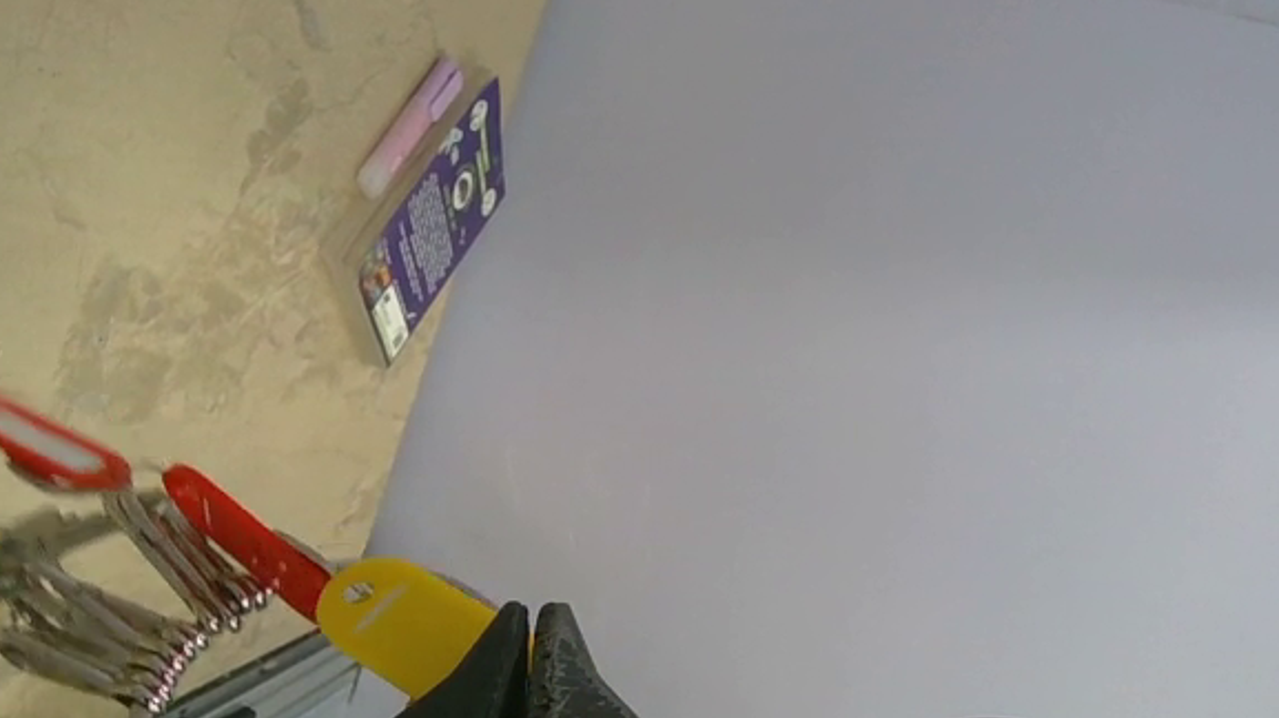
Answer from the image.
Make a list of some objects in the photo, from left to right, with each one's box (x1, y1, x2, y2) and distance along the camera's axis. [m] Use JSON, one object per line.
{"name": "pink highlighter", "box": [357, 55, 463, 199], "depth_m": 0.589}
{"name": "purple box", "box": [359, 80, 505, 363], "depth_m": 0.655}

